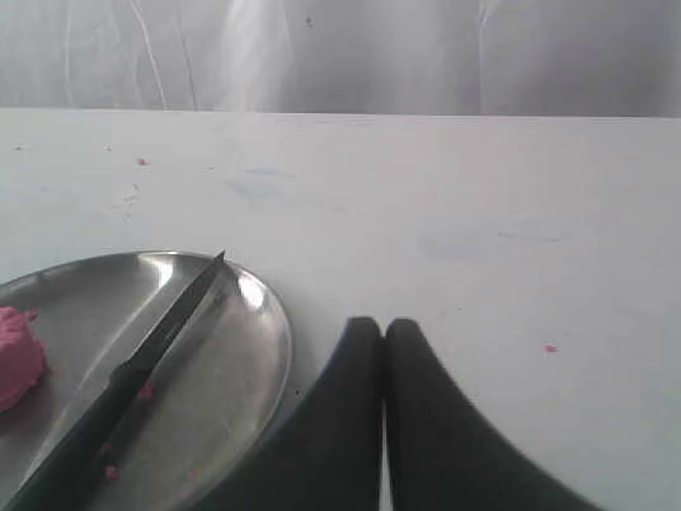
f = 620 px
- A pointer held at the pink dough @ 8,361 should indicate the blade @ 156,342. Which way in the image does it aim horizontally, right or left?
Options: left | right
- right
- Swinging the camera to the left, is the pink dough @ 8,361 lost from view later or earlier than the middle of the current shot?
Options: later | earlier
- later
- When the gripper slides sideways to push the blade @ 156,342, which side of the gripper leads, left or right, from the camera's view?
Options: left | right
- left
